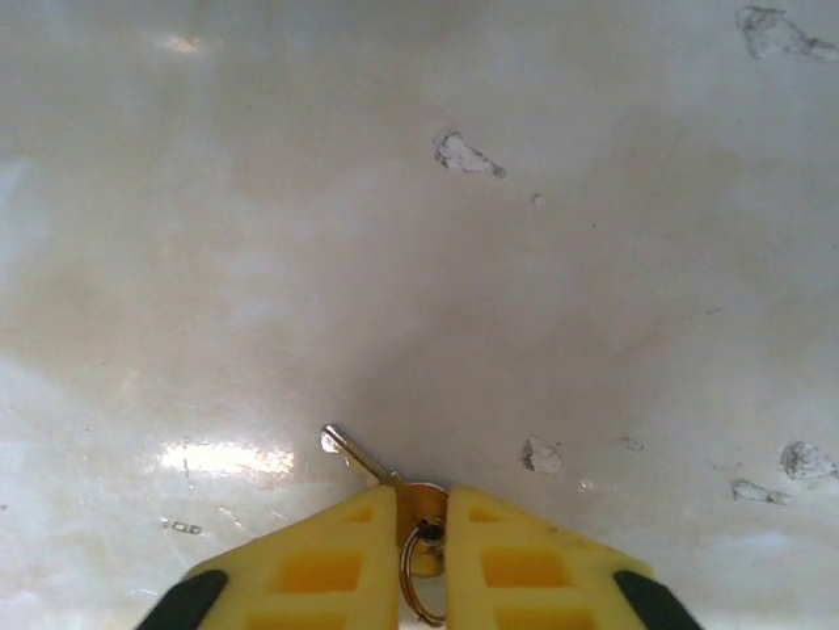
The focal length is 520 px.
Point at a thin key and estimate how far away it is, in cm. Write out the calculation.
Pixel: (336, 440)
Endpoints: (321, 432), (399, 484)
Span in the image = √((399 - 321)² + (484 - 432)²) = 94 px
Real span ≈ 1.7 cm
Distance = focal length · real span / span in the image = 520 · 1.7 / 94 = 9.4 cm
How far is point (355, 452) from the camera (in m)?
0.094
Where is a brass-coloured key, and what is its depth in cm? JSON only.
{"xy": [421, 502], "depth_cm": 9.3}
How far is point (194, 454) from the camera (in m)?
0.095
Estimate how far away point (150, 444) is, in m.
0.095
